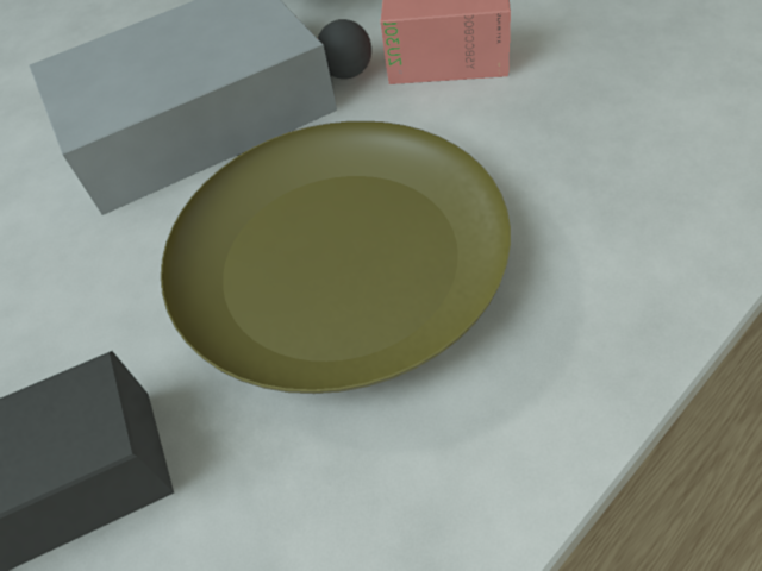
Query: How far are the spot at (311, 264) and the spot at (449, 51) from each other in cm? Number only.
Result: 18.3
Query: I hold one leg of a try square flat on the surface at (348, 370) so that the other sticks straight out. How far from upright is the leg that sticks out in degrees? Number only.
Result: 23
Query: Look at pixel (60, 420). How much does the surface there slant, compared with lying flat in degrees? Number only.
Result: 0
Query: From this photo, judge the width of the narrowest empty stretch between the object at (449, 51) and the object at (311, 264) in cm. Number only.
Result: 6.8
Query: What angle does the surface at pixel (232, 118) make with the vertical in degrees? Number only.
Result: 0
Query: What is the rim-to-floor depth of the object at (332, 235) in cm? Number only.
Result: 2.0
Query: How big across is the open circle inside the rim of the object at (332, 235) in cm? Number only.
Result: 18.6
